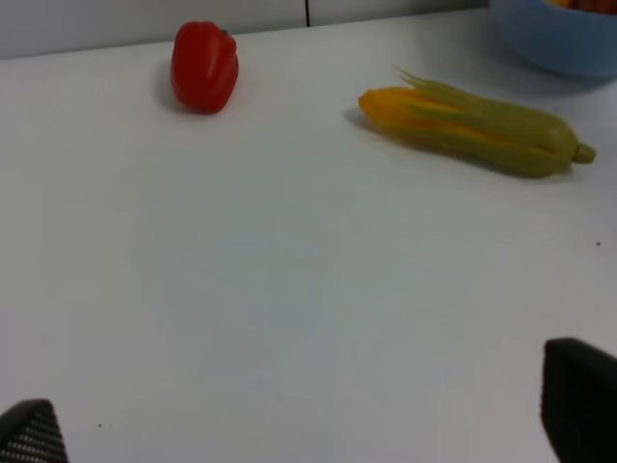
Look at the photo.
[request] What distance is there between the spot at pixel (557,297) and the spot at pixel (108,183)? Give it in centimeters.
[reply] ~37.3cm
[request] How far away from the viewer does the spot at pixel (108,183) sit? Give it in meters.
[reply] Around 0.507m.
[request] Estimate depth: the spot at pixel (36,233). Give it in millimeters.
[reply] Close to 475mm.
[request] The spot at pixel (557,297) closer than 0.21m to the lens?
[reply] No.
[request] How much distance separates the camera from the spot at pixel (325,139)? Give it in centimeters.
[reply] The spot at pixel (325,139) sits about 53.4cm away.
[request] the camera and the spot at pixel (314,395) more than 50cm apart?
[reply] No.
